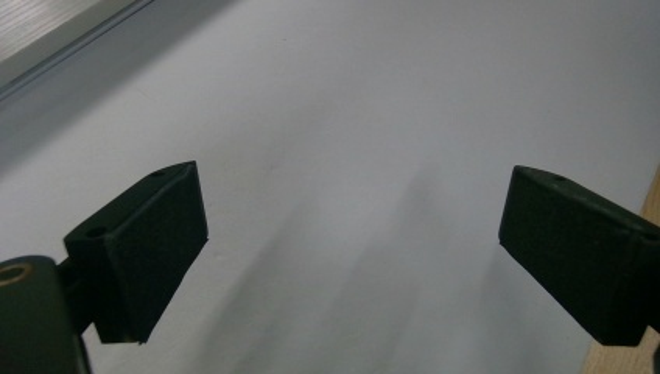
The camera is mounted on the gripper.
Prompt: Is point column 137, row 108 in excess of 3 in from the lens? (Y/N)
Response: Y.

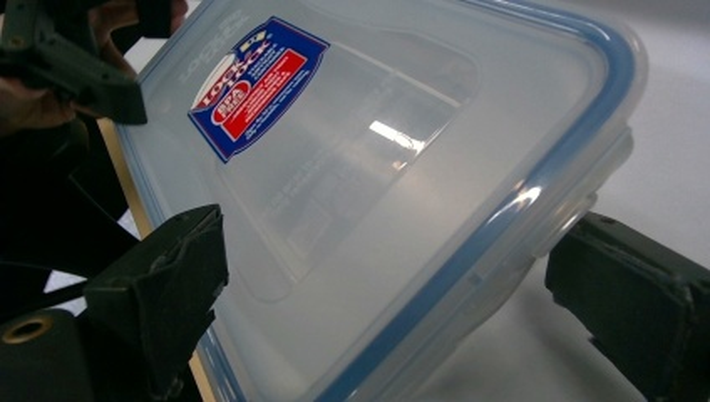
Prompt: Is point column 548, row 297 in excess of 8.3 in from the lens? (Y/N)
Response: N.

